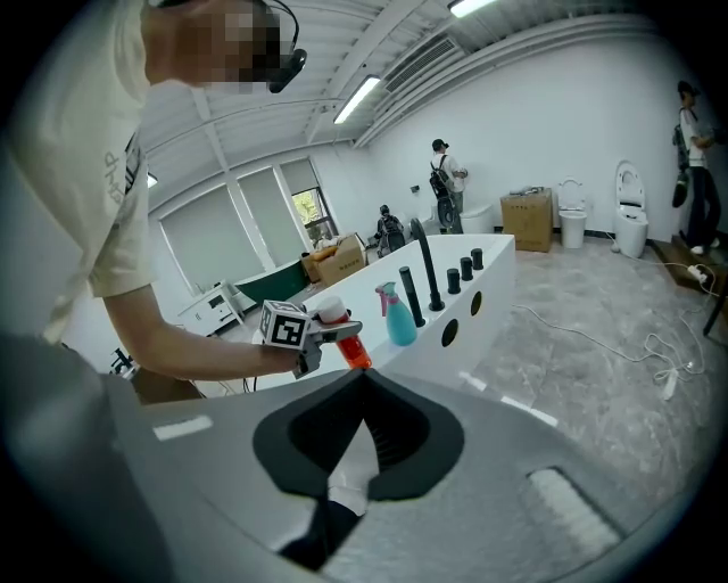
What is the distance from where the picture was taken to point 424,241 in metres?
0.473

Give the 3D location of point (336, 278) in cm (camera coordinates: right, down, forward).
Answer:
(-43.3, -17.4, 259.7)

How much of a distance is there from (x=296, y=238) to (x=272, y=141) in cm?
194.9

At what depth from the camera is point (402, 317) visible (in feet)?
1.372

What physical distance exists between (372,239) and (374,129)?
2376 millimetres

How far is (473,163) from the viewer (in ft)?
6.690

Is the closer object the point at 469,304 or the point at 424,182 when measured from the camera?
the point at 469,304

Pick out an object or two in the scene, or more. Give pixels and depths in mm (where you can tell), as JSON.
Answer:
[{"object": "closed point", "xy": [361, 377]}, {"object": "bottle", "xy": [349, 345], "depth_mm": 376}]

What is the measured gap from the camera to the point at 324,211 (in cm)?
357.7

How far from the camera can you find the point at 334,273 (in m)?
2.564

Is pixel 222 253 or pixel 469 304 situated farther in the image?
pixel 222 253

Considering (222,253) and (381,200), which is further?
(381,200)

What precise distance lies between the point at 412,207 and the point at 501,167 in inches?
76.12

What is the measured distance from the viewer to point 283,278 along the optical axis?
280.1 cm

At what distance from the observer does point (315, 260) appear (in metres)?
2.532

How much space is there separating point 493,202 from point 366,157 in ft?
9.675

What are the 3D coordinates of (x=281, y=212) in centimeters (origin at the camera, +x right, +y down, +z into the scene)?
(-167.4, -156.3, 312.0)

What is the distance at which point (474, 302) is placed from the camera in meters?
0.604
